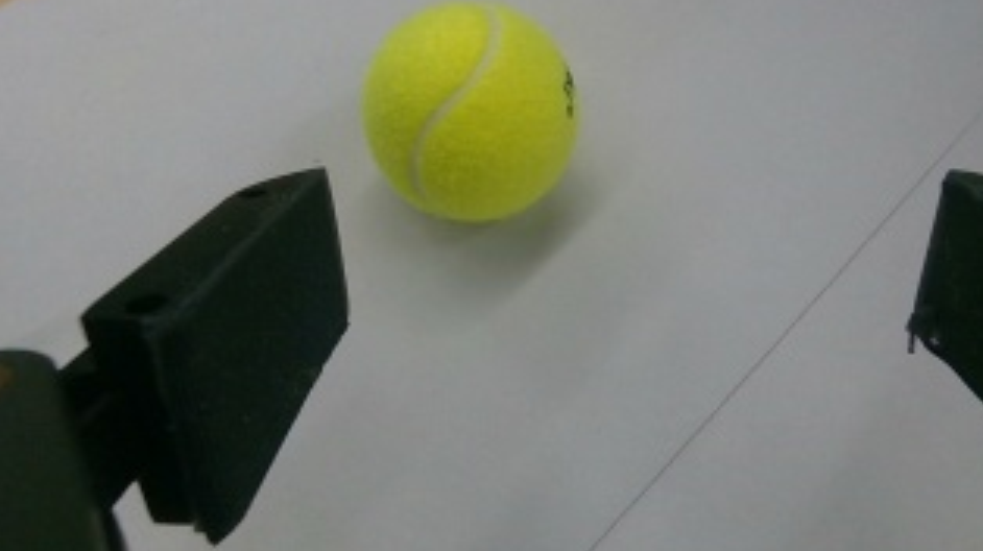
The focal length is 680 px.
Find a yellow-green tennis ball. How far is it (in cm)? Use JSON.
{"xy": [471, 117], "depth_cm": 18.1}
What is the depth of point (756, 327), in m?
0.22
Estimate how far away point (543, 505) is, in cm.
18.9
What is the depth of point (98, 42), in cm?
25.5
